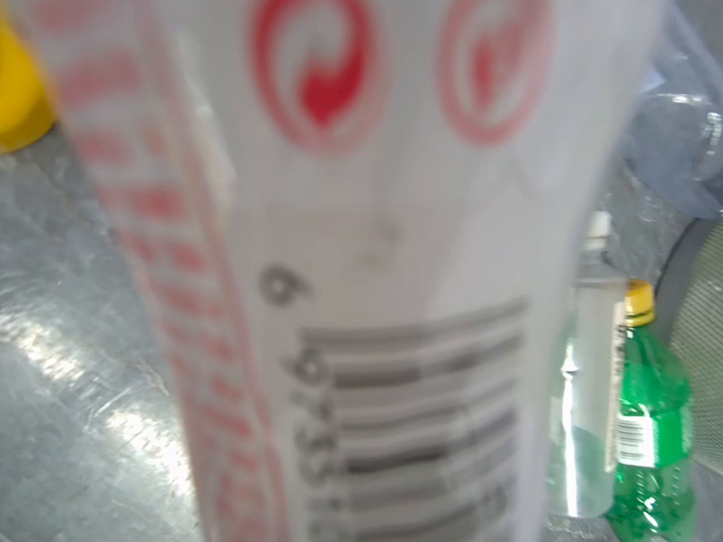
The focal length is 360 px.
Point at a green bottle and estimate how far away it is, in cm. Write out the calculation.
Pixel: (653, 495)
Edges: (650, 286), (650, 538)
Size in pixels = 538 − 286 = 252 px
Physical size ≈ 15.2 cm
Distance = focal length × physical size / size in pixels = 360 × 15.2 / 252 = 21.7 cm
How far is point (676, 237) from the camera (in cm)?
28.2
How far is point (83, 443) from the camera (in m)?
0.142
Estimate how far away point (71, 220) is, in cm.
13.2
